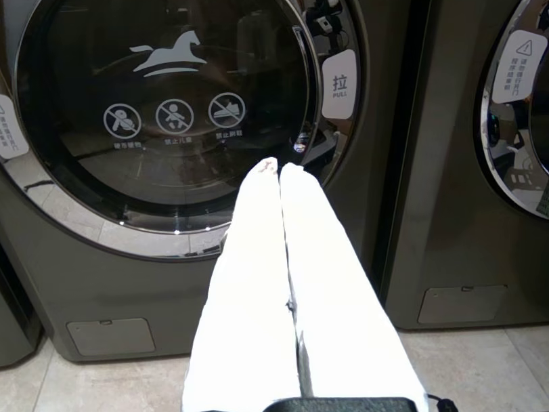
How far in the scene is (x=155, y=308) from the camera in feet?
2.77

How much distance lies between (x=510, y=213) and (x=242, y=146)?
0.48 meters

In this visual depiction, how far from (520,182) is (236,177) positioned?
45.9cm

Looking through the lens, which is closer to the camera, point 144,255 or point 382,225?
point 144,255

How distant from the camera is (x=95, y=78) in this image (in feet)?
1.91

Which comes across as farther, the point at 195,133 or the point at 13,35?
the point at 195,133

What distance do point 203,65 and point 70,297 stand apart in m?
0.50

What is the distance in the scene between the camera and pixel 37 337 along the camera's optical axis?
3.152ft

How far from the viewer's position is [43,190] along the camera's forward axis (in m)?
0.65

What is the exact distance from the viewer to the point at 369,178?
76.2 centimetres

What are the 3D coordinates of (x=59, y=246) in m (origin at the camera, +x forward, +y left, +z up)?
(0.726, 0.362, -0.069)

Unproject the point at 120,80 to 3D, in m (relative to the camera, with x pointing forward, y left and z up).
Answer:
(0.588, 0.209, 0.170)

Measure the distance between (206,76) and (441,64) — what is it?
33.3cm

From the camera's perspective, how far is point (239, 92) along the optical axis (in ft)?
2.06

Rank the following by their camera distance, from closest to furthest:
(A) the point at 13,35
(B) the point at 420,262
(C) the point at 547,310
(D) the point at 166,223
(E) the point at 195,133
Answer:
1. (A) the point at 13,35
2. (E) the point at 195,133
3. (D) the point at 166,223
4. (B) the point at 420,262
5. (C) the point at 547,310

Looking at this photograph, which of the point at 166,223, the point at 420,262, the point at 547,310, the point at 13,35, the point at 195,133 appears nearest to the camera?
the point at 13,35

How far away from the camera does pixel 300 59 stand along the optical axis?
2.016 feet

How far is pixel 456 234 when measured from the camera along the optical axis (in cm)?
82.6

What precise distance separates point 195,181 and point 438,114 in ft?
1.26

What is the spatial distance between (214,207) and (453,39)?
42.7cm

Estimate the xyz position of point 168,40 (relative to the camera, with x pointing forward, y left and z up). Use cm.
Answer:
(57.1, 13.8, 21.5)

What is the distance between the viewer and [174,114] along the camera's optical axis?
0.63 meters

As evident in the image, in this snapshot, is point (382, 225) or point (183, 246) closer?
point (183, 246)
